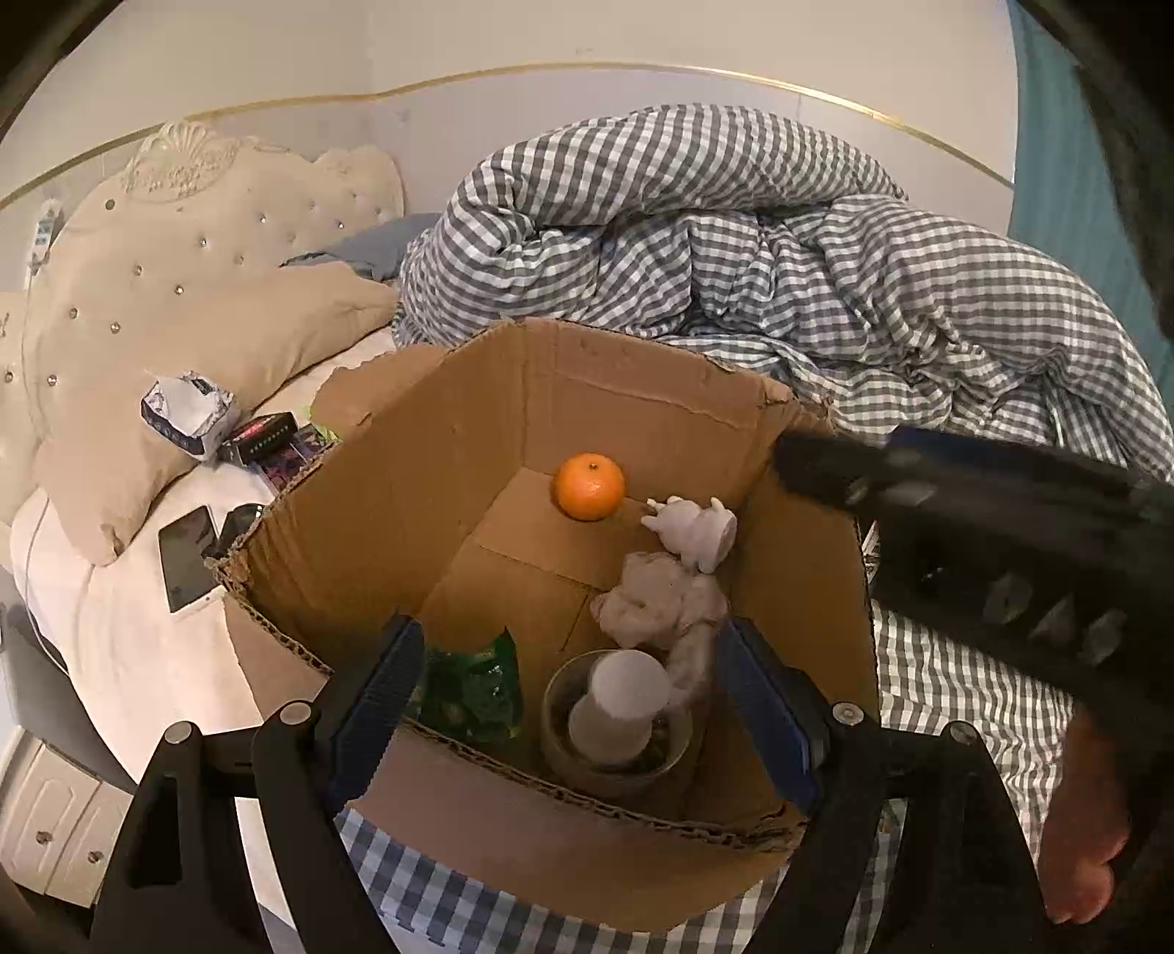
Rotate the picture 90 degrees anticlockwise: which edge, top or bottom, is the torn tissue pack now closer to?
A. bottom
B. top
A
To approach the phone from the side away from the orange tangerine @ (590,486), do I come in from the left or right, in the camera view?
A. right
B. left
B
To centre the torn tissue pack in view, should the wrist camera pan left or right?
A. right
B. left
B
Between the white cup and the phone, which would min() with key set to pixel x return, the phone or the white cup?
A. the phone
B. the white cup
A
